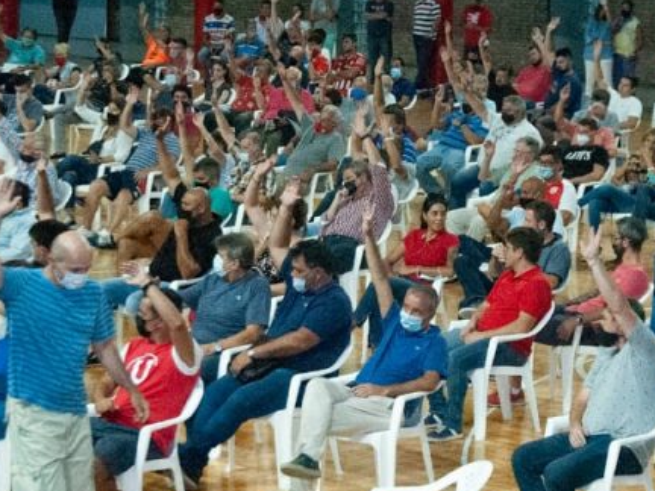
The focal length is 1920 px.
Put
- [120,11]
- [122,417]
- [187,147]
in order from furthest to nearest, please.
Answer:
[120,11] → [187,147] → [122,417]

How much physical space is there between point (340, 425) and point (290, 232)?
5.40ft

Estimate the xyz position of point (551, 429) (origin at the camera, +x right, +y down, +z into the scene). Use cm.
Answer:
(96, 79, 826)

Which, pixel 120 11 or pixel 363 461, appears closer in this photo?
pixel 363 461

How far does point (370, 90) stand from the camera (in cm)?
1820

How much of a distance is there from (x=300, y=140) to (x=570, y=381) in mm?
4900

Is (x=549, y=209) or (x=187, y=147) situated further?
(x=187, y=147)

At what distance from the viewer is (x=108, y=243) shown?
44.9 ft

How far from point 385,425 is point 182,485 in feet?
3.11

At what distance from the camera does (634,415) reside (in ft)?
25.9

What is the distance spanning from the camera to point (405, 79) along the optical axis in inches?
773

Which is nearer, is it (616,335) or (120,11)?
(616,335)

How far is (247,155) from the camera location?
13.2 metres

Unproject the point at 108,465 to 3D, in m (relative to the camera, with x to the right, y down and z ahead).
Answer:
(-0.91, 0.91, 8.05)

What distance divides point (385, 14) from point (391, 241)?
12.0m

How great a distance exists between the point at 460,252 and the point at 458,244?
13 cm

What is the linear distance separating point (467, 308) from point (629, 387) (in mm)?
3302

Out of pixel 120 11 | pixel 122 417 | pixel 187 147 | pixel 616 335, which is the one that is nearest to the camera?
pixel 122 417

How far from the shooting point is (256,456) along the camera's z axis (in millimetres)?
9635

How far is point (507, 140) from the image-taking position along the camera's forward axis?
1413 centimetres

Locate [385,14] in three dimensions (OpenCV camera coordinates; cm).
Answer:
(75, -297, 2466)

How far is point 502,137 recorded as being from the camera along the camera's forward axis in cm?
1422

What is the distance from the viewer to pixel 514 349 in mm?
9797
